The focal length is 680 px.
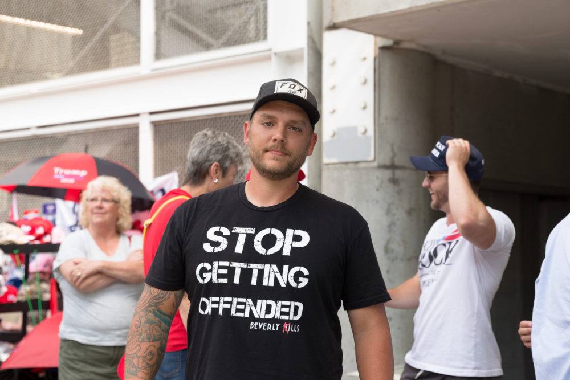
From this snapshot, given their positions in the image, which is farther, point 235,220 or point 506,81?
point 506,81

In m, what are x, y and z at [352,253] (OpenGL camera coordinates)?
(0.24, -0.23, -2.45)

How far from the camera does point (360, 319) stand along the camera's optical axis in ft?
8.17

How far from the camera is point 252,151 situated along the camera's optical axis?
2559mm

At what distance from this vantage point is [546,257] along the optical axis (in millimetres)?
2453

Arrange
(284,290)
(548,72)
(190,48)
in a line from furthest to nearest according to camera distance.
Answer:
(190,48) > (548,72) > (284,290)

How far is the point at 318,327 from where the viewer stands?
236cm

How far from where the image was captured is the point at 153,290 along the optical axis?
2564mm

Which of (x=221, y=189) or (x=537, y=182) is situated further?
(x=537, y=182)

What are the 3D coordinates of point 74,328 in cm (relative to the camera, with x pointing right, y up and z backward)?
(-147, -97, -473)

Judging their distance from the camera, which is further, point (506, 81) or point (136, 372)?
point (506, 81)

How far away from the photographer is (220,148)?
13.1 ft

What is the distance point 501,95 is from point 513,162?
27.1 inches

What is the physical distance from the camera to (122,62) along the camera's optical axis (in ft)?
26.2

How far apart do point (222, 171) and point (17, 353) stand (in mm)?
2652

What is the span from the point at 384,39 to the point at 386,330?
10.7 feet

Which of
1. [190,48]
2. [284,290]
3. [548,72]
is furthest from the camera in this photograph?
[190,48]

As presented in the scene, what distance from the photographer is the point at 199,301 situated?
2.44m

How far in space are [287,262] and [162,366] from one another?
4.83 ft

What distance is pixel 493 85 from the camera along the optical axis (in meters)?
6.25

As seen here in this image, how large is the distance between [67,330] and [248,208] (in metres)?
2.80

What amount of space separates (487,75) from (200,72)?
2.96 meters

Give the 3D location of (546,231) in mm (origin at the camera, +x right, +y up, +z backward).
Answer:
(2899, -461, -7527)
